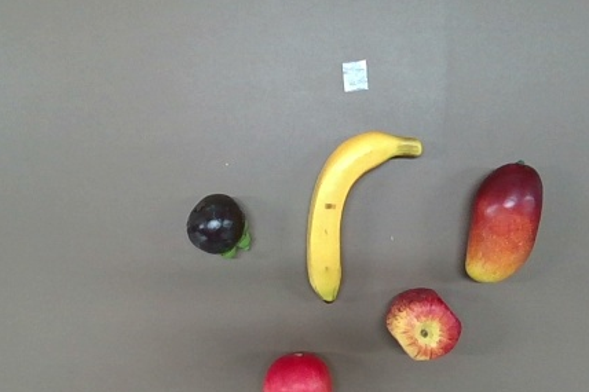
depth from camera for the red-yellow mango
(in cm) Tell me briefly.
50 centimeters from the camera.
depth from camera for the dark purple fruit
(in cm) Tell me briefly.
54 centimeters from the camera.
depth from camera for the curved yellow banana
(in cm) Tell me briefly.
54 centimeters from the camera.
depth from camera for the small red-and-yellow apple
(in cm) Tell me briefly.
53 centimeters from the camera.
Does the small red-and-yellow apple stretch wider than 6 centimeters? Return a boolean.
True
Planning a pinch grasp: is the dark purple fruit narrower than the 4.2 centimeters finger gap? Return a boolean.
False
